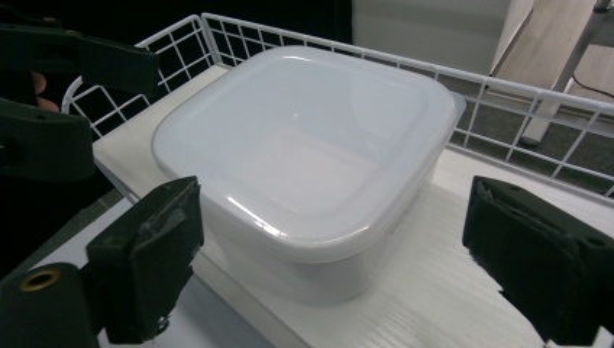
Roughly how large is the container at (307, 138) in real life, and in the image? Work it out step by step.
Actual size: about 13.7 cm
Opposite edges: (237, 270), (340, 56)
Apparent size = sqrt((340 - 237)^2 + (270 - 56)^2) = 237 px
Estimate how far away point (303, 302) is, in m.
0.153
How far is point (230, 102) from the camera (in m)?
0.172
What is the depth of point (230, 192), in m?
0.128
